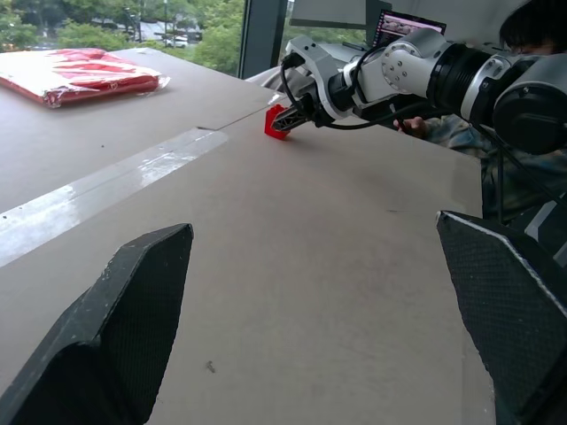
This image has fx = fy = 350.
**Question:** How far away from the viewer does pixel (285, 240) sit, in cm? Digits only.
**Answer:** 33

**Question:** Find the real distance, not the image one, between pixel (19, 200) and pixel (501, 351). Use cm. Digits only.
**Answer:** 38

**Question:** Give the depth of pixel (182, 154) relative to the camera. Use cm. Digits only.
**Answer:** 43

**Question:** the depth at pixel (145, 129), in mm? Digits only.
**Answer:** 473

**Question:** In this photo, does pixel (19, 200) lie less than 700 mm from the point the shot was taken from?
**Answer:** yes

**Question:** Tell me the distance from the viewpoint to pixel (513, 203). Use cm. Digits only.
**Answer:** 86

